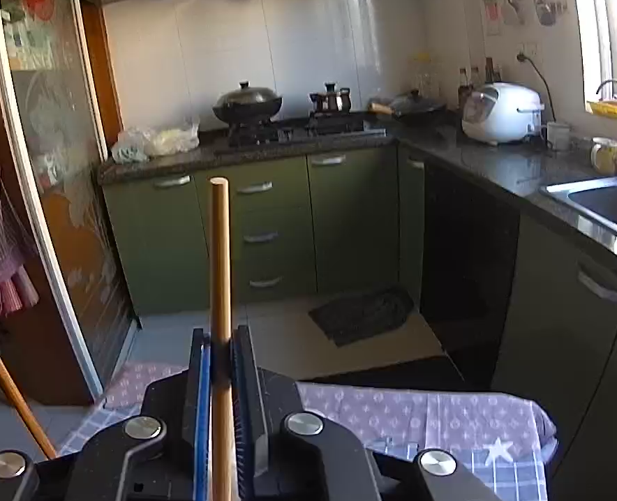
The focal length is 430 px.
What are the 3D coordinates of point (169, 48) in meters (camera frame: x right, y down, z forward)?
(-0.670, -1.042, 1.946)

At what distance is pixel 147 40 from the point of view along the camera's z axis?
190.7 centimetres

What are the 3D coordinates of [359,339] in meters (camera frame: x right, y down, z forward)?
(0.226, 0.380, 1.830)

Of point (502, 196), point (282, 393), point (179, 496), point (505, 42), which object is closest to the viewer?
point (179, 496)

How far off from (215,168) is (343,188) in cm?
54.5

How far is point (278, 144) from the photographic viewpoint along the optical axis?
1.76 m

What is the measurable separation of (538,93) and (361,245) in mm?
1035

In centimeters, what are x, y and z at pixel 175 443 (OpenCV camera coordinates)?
(-2.5, 4.0, 7.8)

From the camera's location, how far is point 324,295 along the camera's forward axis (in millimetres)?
2098

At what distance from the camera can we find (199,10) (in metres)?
1.90

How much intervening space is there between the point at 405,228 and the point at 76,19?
5.730 ft

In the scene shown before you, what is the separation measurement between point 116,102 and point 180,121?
356 mm

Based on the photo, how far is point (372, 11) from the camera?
206.1 cm

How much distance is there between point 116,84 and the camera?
6.417ft

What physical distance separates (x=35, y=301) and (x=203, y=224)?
782 millimetres

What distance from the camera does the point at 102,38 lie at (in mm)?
1804

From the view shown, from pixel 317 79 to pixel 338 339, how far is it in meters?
1.31

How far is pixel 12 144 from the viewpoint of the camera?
3.256 feet

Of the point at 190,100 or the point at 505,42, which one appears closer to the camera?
the point at 505,42

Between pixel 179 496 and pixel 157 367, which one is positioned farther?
pixel 157 367

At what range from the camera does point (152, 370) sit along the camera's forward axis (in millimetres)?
611

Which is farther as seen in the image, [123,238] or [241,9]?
[241,9]

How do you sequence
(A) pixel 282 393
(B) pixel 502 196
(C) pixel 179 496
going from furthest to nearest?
(B) pixel 502 196 > (A) pixel 282 393 > (C) pixel 179 496
